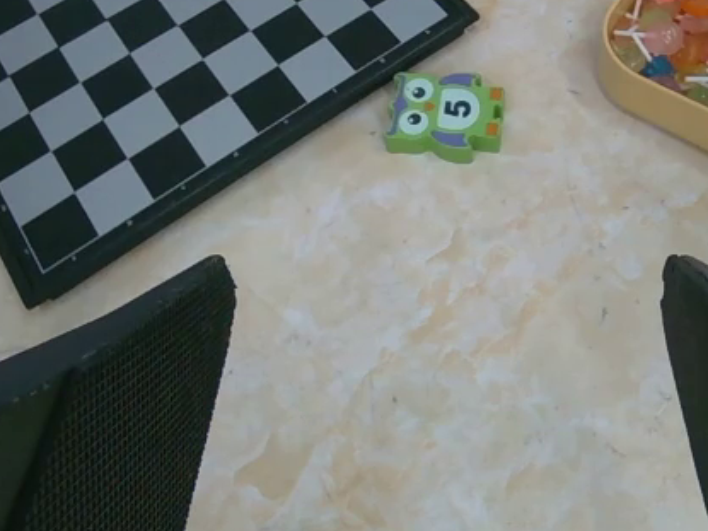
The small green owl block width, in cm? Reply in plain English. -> Somewhere near 6.8cm.
